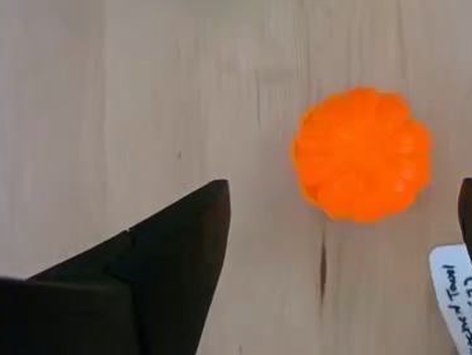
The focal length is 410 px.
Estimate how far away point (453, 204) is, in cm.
9.7
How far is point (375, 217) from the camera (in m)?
0.152
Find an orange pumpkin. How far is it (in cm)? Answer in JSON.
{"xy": [360, 150], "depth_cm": 14.9}
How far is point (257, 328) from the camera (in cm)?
15.8
